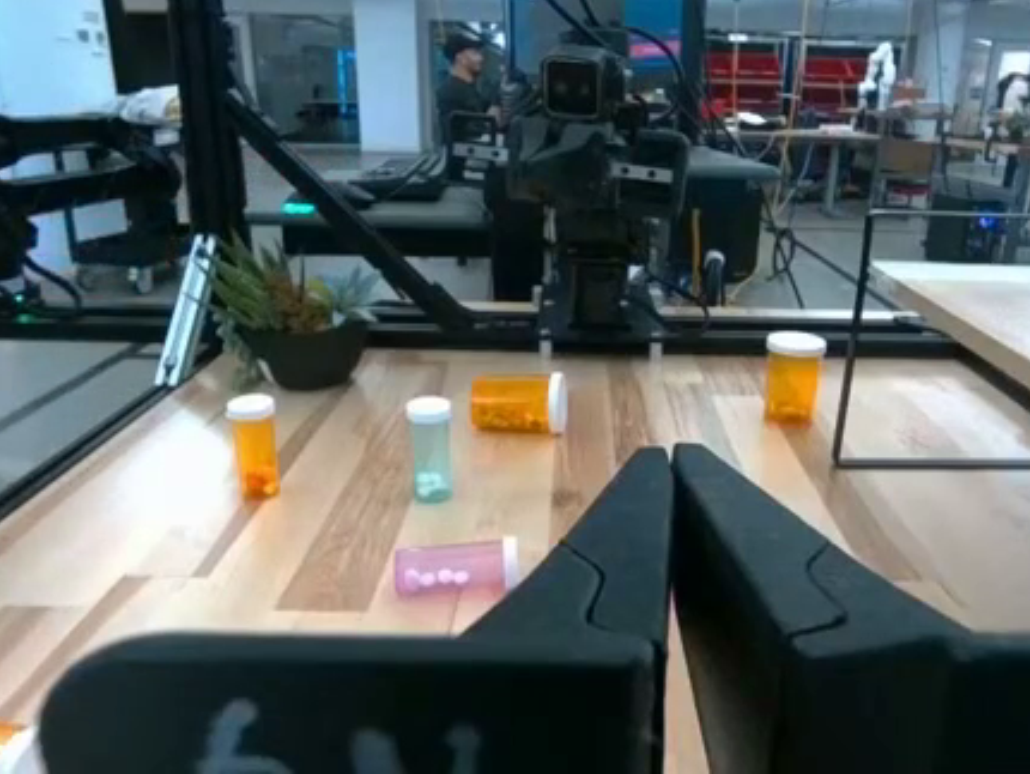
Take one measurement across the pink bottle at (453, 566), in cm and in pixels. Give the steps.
True size ≈ 6.8 cm
Endpoints: (393, 570), (517, 563)
Size in pixels = √((517 - 393)² + (570 - 563)²) = 124 px
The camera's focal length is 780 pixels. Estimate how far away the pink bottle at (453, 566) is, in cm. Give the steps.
Distance = focal length · true size / size in pixels = 780 · 6.8 / 124 = 42.8 cm
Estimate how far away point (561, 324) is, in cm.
78.2
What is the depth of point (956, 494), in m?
0.546
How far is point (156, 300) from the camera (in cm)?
77.8
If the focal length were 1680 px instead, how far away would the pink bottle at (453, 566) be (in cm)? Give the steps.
Distance = focal length · true size / size in pixels = 1680 · 6.8 / 124 = 92.1 cm
